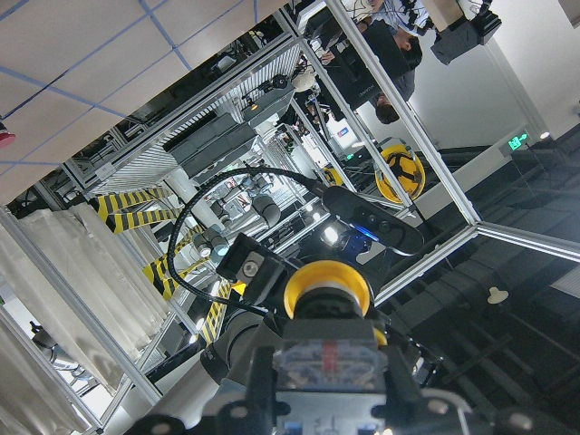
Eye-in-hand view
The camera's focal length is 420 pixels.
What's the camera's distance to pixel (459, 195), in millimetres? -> 1310 mm.
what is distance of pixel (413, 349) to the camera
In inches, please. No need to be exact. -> About 9 in.
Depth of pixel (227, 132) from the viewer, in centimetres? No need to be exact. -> Approximately 205 cm.
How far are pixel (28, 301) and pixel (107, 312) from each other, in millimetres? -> Around 487 mm, point to point.
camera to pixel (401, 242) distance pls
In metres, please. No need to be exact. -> I'd say 0.32 m.
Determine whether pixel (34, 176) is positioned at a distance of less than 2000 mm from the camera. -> Yes.
